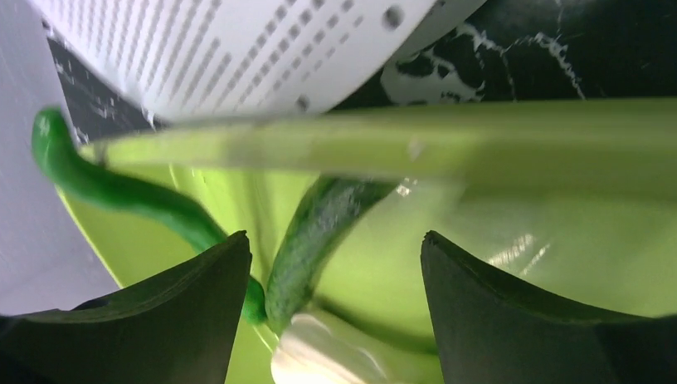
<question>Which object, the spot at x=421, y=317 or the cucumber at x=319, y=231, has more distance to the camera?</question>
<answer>The spot at x=421, y=317.</answer>
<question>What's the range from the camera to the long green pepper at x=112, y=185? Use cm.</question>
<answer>Around 14.2 cm.</answer>
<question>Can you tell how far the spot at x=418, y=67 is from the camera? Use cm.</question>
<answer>Around 13.0 cm.</answer>
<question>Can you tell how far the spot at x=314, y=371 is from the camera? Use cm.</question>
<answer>Around 21.4 cm.</answer>
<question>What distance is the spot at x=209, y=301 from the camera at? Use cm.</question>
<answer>Around 10.2 cm.</answer>
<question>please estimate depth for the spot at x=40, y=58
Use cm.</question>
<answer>Around 31.3 cm.</answer>
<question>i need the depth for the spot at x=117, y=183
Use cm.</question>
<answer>Around 14.3 cm.</answer>
